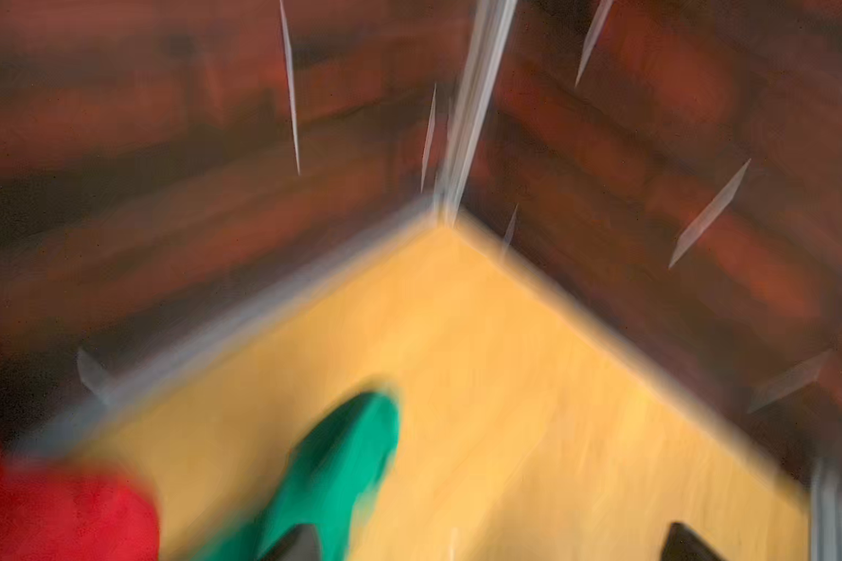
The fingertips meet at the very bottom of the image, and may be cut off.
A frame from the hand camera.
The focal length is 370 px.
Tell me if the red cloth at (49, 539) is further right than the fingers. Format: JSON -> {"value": false}
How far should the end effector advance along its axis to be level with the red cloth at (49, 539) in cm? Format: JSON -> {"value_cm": 9.0}
